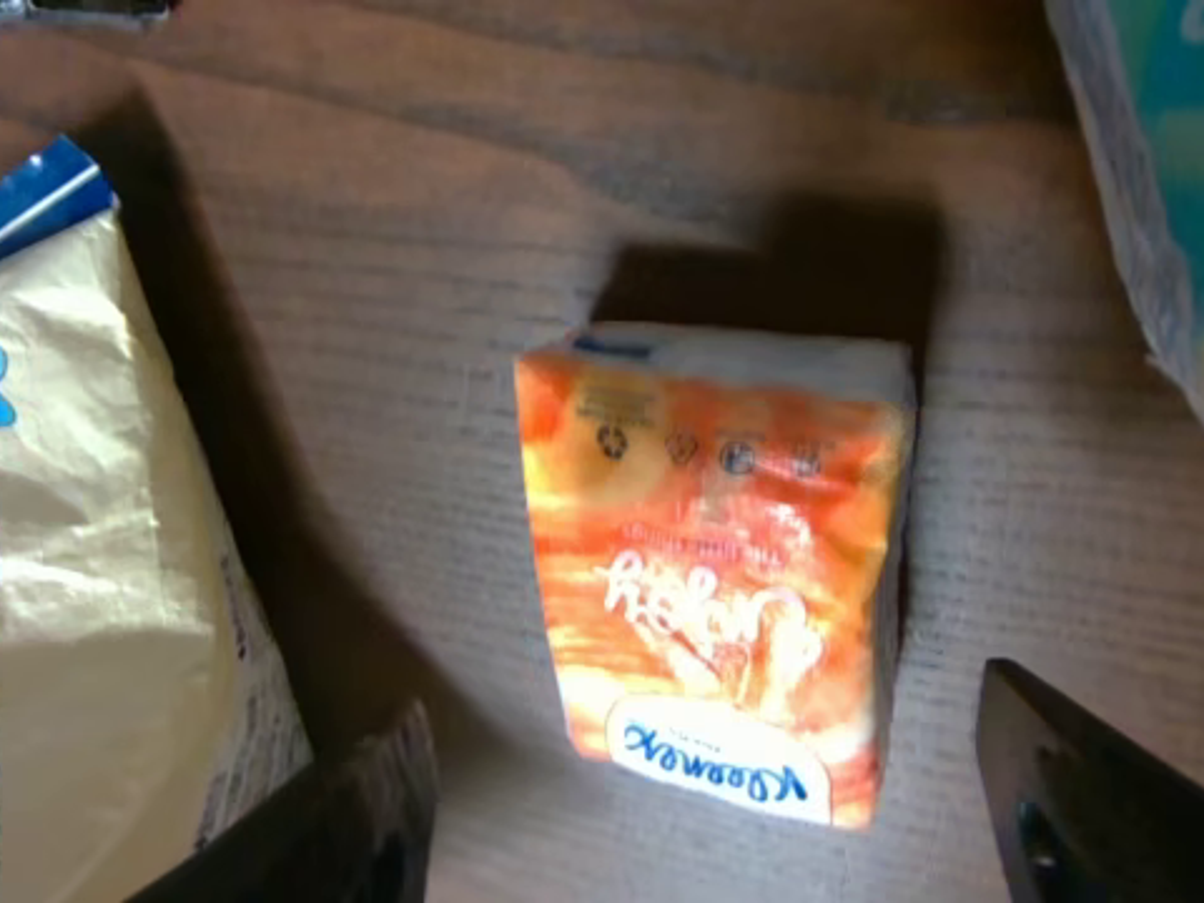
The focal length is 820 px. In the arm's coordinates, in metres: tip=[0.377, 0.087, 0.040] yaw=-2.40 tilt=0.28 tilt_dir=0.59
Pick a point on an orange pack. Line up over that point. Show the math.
Orange pack: at (723, 578)
Spot straight below the gripper: (720, 639)
Error right in the image ≈ 0.001 m
Error up in the image ≈ 0.010 m
Image right, in the arm's axes = (cos(yaw), sin(yaw)) = (cos(-2.40), sin(-2.40)) = (-0.737, -0.675)
Image up, in the arm's axes = (-sin(yaw), cos(yaw)) = (0.675, -0.737)
Move = error right × image right + error up × image up = 0.001 × (-0.737, -0.675) + 0.010 × (0.675, -0.737) = (0.006, -0.008) m
Target = tip + move = (0.377, 0.087) + (0.006, -0.008) = (0.383, 0.079) m
Distance to move = √(0.006² + (-0.008)²) = 0.010 m
Lined up before moving (within 0.02 m)? 0.010 < 0.02, so yes
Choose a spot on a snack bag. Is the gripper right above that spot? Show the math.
Snack bag: at (33, 553)
Spot straight below the gripper: (720, 639)
Error right in the image ≈ -0.117 m
Error up in the image ≈ -0.001 m
Image right, in the arm's axes = (cos(yaw), sin(yaw)) = (cos(-2.40), sin(-2.40)) = (-0.737, -0.675)
Image up, in the arm's axes = (-sin(yaw), cos(yaw)) = (0.675, -0.737)
Move = error right × image right + error up × image up = -0.117 × (-0.737, -0.675) + (-0.001) × (0.675, -0.737) = (0.086, 0.080) m
Target = tip + move = (0.377, 0.087) + (0.086, 0.080) = (0.463, 0.167) m
Distance to move = √(0.086² + 0.080²) = 0.117 m
Lined up (within 0.02 m)? 0.117 ≥ 0.02, so no
